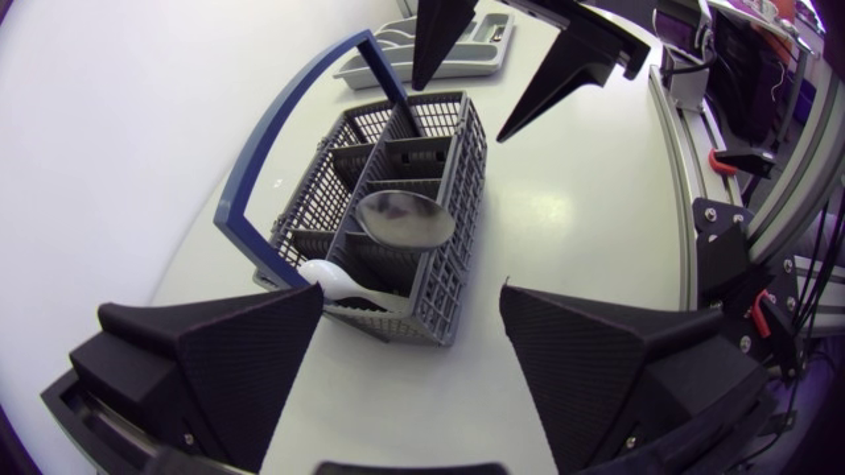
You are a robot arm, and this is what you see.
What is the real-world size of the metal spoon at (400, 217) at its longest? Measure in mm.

47 millimetres

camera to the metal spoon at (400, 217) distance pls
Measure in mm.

134 millimetres

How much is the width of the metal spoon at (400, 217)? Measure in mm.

27 millimetres

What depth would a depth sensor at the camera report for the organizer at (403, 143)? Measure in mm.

271 millimetres

